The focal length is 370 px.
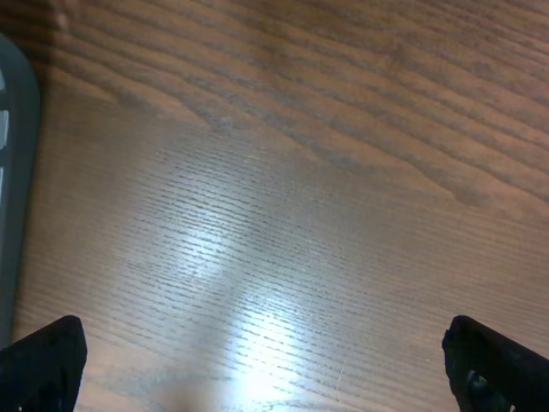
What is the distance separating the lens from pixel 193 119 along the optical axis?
0.233 metres

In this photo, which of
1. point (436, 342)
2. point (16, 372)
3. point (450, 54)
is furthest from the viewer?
point (436, 342)

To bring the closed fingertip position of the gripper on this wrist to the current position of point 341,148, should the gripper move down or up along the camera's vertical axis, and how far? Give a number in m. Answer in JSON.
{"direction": "up", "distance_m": 0.070}

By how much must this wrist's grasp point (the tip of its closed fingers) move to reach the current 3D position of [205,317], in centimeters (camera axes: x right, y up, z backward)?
(-4.8, -4.9, -18.0)

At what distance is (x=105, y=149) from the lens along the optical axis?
240 millimetres

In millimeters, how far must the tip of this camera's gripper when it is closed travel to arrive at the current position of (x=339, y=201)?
162

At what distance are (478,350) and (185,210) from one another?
0.202 m

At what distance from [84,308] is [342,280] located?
19.5cm

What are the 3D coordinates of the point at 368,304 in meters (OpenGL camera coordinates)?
(0.067, -0.071, -0.267)

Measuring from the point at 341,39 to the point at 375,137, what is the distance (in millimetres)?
62

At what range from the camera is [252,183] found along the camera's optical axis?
0.800ft

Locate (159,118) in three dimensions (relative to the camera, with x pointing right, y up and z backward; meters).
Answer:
(-0.073, 0.056, -0.233)

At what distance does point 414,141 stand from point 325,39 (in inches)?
3.24

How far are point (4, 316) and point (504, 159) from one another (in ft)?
1.164

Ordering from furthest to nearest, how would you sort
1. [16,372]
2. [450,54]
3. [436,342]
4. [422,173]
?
[436,342], [422,173], [450,54], [16,372]

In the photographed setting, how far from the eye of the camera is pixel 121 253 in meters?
0.262

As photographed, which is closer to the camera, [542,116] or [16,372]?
[16,372]

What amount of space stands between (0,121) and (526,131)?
296mm

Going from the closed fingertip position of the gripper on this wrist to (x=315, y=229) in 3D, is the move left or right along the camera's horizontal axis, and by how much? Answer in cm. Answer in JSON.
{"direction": "right", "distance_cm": 3.1}

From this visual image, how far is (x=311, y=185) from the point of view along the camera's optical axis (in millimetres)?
243

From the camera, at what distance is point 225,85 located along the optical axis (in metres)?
0.226

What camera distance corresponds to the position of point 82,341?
0.098 m

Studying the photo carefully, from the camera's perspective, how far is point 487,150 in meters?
0.233

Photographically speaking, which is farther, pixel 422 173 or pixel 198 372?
pixel 198 372

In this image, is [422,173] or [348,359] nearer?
[422,173]

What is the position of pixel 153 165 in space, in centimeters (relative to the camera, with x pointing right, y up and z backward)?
(-8.0, 2.7, -24.2)

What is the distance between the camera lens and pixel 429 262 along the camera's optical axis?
0.256 metres
